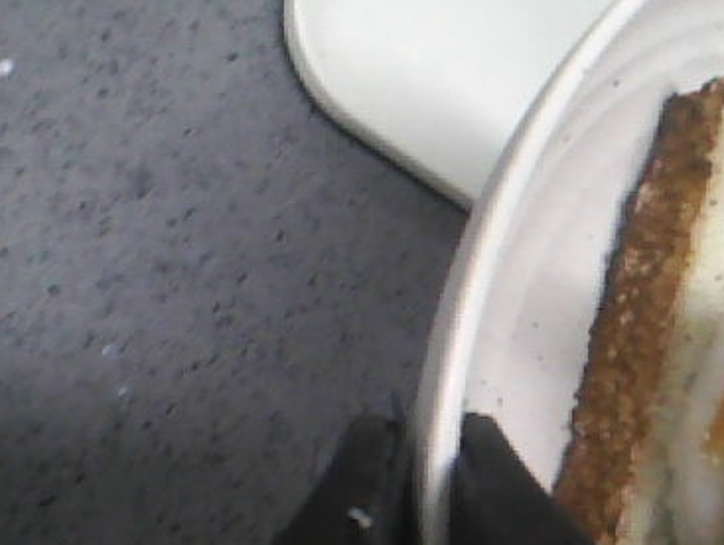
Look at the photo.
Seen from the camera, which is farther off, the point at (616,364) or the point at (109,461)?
the point at (109,461)
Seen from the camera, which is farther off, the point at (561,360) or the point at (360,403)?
the point at (360,403)
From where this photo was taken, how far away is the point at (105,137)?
24.8 centimeters
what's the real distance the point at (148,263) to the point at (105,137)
3.4 centimeters
